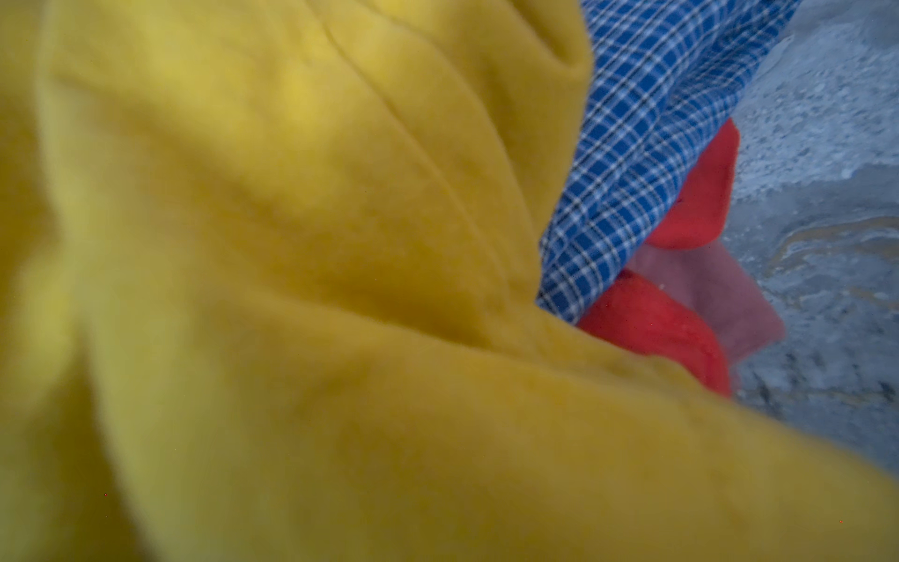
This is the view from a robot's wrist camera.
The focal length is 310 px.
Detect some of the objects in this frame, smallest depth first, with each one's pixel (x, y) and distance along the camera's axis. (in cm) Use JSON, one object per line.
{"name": "blue plaid cloth", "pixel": [668, 75], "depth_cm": 8.4}
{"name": "red fabric slipper", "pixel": [697, 218], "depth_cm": 9.9}
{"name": "pink cloth", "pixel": [707, 280], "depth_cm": 11.3}

